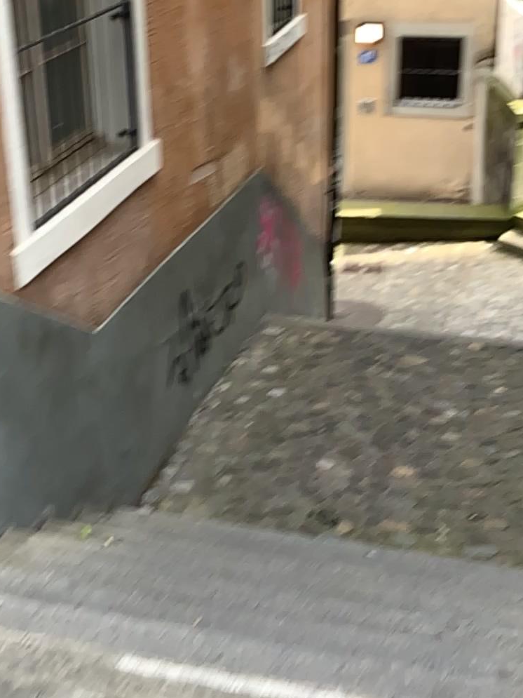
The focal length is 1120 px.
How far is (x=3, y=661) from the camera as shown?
234cm

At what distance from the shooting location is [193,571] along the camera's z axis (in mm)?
3648

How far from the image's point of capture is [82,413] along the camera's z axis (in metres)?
4.55

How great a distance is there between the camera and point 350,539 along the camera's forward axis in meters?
4.77

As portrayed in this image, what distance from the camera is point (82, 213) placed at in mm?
4357

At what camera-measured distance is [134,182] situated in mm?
4876

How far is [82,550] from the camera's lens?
3767 mm

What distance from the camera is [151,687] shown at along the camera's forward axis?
229 centimetres

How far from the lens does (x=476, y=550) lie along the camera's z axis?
4727 millimetres
